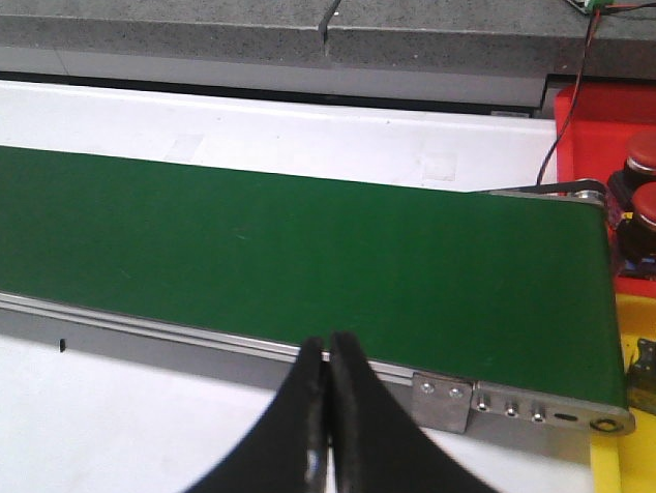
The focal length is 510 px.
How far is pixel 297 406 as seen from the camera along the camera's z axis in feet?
0.271

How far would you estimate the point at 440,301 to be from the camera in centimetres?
31.7

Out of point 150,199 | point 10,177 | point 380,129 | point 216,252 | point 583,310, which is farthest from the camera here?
point 380,129

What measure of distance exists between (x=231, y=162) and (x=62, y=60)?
0.301 meters

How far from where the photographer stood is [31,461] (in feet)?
1.156

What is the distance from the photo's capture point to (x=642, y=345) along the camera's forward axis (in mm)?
316

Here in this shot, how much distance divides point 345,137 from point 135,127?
0.250 meters

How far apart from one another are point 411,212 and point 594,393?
0.161 m

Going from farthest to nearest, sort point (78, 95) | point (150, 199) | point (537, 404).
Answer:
point (78, 95) → point (150, 199) → point (537, 404)

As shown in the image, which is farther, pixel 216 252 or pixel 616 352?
pixel 216 252

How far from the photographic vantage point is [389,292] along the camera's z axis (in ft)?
1.068

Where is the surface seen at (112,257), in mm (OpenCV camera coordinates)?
(-157, 8, 372)

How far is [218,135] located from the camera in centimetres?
57.0

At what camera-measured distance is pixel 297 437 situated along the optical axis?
0.074 metres

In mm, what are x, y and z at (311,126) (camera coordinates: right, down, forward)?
(-18, -132, 561)

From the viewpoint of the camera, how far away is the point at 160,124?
59.4 cm

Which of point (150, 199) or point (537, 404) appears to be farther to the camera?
point (150, 199)

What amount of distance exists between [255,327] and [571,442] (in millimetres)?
211

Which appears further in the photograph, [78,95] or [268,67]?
[78,95]

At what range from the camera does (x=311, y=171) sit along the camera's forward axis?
0.516m

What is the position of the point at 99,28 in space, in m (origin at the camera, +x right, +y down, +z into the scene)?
(-0.261, -0.249, 0.581)

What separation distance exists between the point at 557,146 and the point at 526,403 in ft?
0.885

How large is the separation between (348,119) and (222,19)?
0.553 ft
